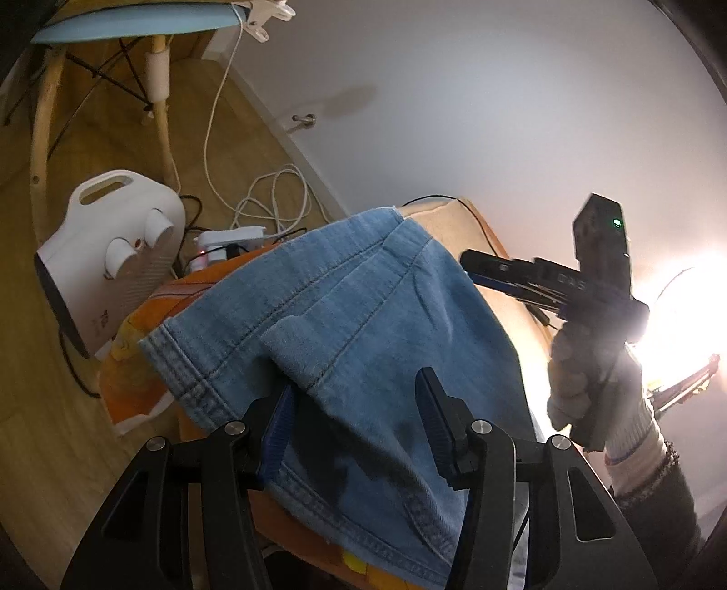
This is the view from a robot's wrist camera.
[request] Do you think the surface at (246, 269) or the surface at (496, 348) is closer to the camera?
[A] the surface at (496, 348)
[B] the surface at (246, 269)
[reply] B
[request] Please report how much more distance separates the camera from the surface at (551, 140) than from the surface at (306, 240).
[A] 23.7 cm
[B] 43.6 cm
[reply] A
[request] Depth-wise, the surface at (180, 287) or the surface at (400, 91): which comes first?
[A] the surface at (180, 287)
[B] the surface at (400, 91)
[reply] A
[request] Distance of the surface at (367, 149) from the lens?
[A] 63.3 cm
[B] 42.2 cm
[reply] A
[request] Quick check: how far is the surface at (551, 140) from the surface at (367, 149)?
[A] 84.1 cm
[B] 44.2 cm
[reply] B
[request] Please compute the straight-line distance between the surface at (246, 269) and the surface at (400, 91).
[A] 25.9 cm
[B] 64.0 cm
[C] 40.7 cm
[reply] B
